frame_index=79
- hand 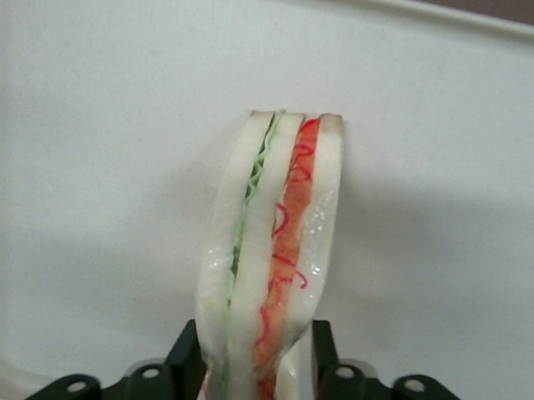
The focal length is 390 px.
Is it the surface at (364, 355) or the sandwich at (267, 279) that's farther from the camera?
surface at (364, 355)
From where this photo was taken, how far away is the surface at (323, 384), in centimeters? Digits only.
10.9
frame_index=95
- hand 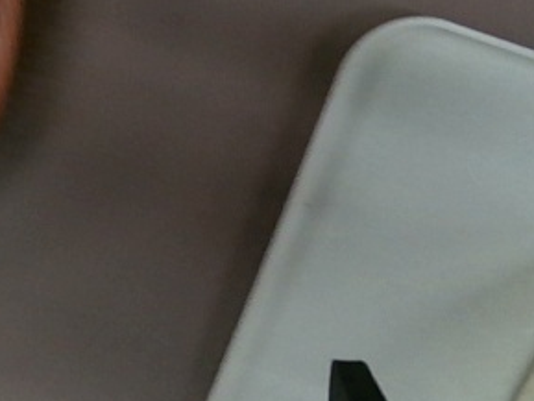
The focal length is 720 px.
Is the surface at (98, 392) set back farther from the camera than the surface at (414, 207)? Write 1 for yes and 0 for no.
1
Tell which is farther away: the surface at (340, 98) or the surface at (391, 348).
surface at (391, 348)
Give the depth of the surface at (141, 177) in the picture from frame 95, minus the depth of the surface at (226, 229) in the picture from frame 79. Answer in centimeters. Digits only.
20.7
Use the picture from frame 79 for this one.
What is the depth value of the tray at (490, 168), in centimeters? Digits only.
19.5
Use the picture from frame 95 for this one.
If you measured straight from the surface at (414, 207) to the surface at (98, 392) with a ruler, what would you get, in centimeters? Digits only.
20.6
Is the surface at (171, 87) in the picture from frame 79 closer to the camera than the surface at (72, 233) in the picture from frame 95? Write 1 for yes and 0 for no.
1
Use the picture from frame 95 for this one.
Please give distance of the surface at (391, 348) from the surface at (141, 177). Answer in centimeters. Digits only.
15.5
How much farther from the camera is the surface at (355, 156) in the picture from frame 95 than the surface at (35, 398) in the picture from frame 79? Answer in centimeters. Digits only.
23.6
